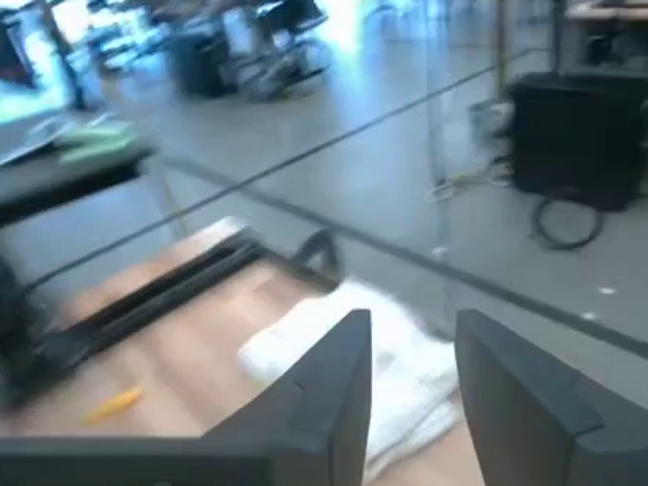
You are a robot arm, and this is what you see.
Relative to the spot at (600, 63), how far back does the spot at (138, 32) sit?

It's 267 cm deeper.

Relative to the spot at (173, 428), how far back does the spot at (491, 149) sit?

It's 245 cm deeper.

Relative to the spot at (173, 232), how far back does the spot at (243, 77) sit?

It's 229 cm deeper.

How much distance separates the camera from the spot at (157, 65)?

Looks like 557 cm.

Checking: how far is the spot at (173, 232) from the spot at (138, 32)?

That's roughly 318 cm.

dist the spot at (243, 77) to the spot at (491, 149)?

Straight line: 298 cm.

